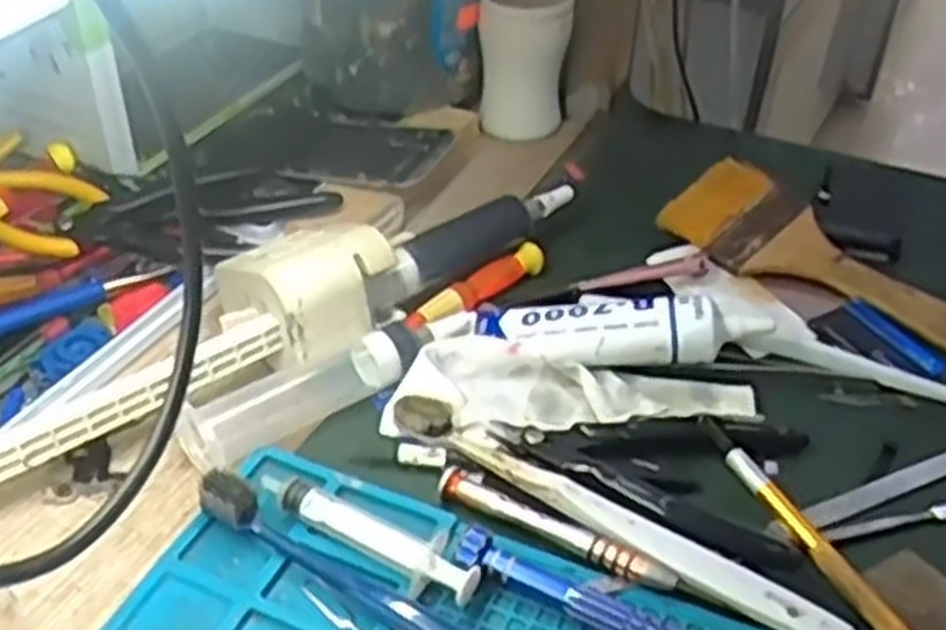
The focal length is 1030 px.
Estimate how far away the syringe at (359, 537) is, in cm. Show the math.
Edges: (260, 486), (474, 594)
Physical span ≈ 8.7 cm
Span in the image = √((474 − 260)² + (594 − 486)²) = 240 px
Distance from the camera = focal length × physical span ÷ span in the image = 1030 × 8.7 ÷ 240 = 37.3 cm
